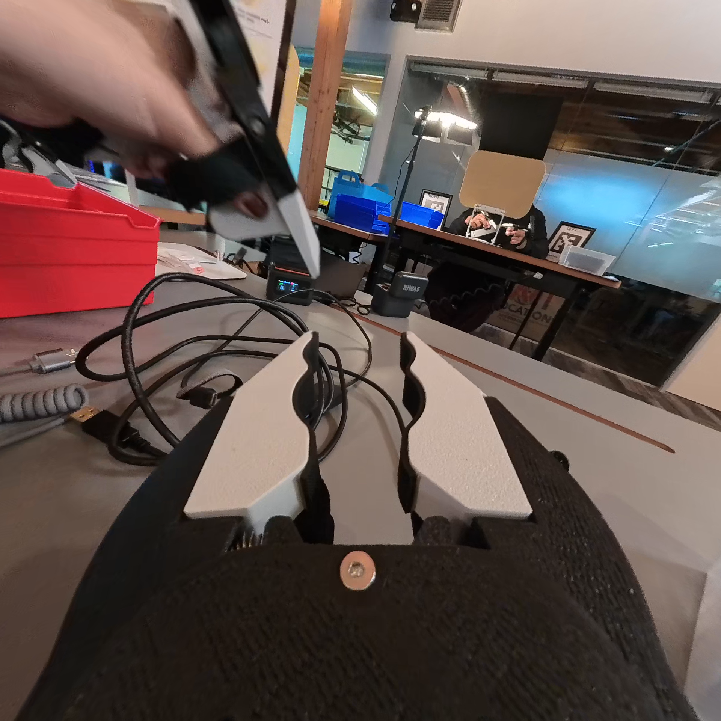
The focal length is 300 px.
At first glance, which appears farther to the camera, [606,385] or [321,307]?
[606,385]

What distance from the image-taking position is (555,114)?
3.817ft

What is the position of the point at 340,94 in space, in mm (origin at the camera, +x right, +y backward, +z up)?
(-265, -3922, 3450)

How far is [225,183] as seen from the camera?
0.169m

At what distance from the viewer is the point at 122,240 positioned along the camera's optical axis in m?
0.312

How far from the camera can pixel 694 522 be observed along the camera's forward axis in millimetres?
271

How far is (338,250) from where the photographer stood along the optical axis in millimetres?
2652

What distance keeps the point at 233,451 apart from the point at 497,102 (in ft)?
5.519

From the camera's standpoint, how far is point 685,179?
8.793 ft

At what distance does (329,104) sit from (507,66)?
6.083 ft

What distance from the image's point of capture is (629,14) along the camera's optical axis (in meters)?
2.488

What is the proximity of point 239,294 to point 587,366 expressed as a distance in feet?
12.927

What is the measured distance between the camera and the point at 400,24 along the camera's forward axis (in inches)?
125.70

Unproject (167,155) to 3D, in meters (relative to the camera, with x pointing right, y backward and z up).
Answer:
(-0.104, -0.163, 0.111)

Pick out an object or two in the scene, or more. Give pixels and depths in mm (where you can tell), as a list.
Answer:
- red bin [70,253]: 286 mm
- small screen [288,284]: 491 mm
- dark charger box [401,292]: 547 mm
- black USB-A plug [93,419]: 195 mm
- silver plug [50,361]: 231 mm
- grey coiled cable [39,401]

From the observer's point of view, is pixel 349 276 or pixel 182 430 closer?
pixel 182 430

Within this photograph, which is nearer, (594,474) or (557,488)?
(557,488)

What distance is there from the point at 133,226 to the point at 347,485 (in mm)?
334
